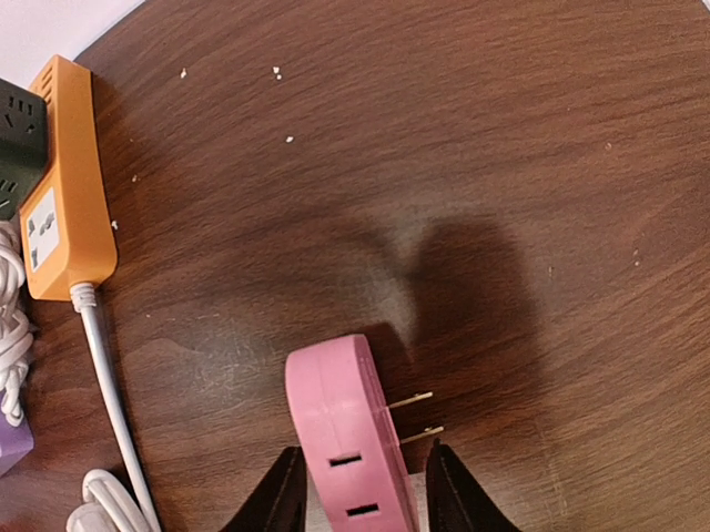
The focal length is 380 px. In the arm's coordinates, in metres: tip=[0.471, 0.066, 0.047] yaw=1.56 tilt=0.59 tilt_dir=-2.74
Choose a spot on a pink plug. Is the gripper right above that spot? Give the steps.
Pink plug: pixel (341, 416)
Spot straight below the gripper: (366, 464)
Error right in the picture ≈ -0.003 m
Error up in the picture ≈ 0.017 m
Picture right, in the arm's axes = (cos(yaw), sin(yaw)) = (cos(1.56), sin(1.56)) = (0.011, 1.000)
Picture up, in the arm's axes = (-sin(yaw), cos(yaw)) = (-1.000, 0.011)
Move = error right * picture right + error up * picture up = -0.003 * (0.011, 1.000) + 0.017 * (-1.000, 0.011) = (-0.017, -0.003) m
Goal = tip + move = (0.471, 0.066) + (-0.017, -0.003) = (0.454, 0.063) m
Distance to move = sqrt((-0.017)^2 + (-0.003)^2) = 0.017 m
Lined up (within 0.02 m)? 0.017 < 0.02, so yes
